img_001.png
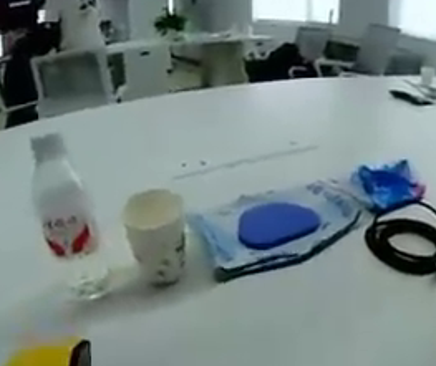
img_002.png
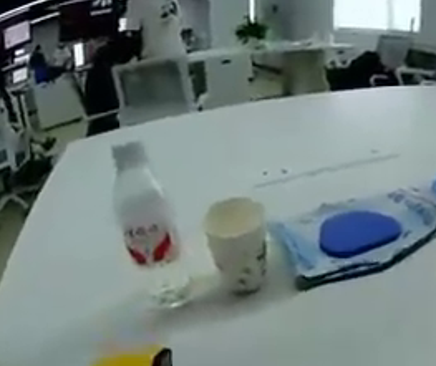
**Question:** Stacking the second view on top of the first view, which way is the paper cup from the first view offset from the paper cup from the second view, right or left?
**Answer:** left

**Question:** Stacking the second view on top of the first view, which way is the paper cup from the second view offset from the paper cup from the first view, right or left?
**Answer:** right

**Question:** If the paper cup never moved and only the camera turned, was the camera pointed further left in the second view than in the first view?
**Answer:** yes

